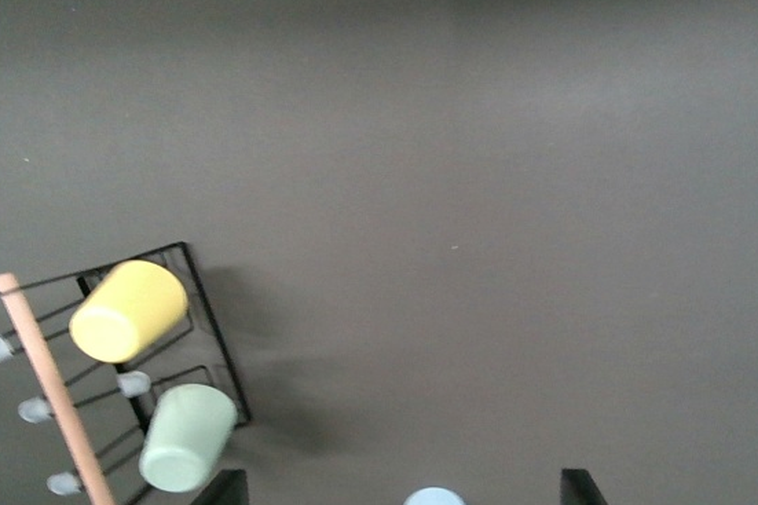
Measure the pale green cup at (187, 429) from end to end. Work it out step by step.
Real size: about 10.0 cm
Opposite edges: (159, 487), (209, 387)
Size in pixels = sqrt((209 - 159)^2 + (487 - 387)^2) = 112 px
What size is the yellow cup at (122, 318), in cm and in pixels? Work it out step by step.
Real size: about 9.8 cm
Opposite edges: (87, 354), (168, 273)
Size in pixels = sqrt((168 - 87)^2 + (354 - 273)^2) = 115 px
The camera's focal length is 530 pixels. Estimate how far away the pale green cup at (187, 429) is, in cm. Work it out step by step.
Depth = focal length * real size / size in pixels = 530 * 10.0 / 112 = 47.3 cm
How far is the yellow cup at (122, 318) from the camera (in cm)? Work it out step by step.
Depth = focal length * real size / size in pixels = 530 * 9.8 / 115 = 45.2 cm
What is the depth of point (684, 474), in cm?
63.1
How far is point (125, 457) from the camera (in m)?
0.649
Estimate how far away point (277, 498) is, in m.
0.656
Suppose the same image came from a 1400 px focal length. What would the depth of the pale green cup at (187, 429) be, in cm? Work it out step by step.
Depth = focal length * real size / size in pixels = 1400 * 10.0 / 112 = 125.0 cm
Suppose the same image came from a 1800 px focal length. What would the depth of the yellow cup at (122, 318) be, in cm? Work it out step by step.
Depth = focal length * real size / size in pixels = 1800 * 9.8 / 115 = 153.4 cm
